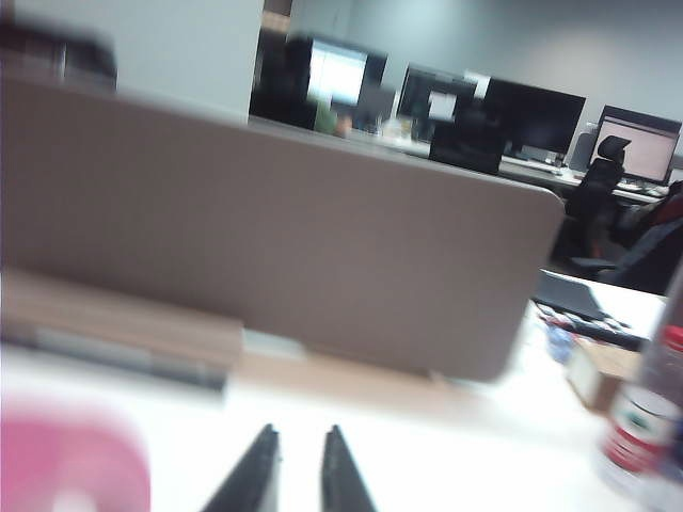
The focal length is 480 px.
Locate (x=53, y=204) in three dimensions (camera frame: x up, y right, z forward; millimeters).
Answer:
(75, -437, 726)

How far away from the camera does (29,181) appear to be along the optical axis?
2.346 feet

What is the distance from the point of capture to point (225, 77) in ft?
7.50

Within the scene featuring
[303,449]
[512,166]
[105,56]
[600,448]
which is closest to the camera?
[303,449]

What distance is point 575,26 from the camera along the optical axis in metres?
4.56

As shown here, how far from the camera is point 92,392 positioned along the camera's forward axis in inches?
25.21

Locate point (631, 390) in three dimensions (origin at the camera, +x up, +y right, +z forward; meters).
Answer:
(-0.188, 0.390, 0.671)

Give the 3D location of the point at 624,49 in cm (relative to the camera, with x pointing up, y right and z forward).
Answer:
(182.6, 246.9, 433.4)

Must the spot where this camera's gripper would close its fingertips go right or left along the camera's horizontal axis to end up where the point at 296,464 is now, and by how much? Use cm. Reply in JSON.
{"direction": "left", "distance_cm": 5.4}

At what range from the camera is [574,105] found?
11.380 feet

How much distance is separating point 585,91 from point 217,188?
186.55 inches

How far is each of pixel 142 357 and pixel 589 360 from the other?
2.470 ft

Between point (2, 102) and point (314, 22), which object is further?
point (314, 22)

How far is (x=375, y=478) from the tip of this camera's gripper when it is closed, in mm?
560

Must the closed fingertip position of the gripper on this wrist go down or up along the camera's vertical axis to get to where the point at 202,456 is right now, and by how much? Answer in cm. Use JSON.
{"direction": "down", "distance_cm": 20.2}

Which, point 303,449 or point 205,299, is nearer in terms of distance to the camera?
point 303,449

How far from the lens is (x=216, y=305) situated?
2.565ft

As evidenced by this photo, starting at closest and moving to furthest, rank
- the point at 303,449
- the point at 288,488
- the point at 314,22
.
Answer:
the point at 288,488
the point at 303,449
the point at 314,22

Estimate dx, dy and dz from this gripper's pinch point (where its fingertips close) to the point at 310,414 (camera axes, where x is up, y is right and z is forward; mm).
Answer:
(-189, -44, 590)

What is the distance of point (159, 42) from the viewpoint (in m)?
2.08

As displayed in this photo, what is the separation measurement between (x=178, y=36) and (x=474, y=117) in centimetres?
189.4

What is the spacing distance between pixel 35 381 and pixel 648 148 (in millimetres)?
4098

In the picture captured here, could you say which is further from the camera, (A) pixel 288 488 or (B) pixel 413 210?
(B) pixel 413 210

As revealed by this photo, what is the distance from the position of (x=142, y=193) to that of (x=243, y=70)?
1.80 m

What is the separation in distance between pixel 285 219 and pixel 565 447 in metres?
0.54

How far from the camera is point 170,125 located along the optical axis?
2.216 feet

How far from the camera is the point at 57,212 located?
731 millimetres
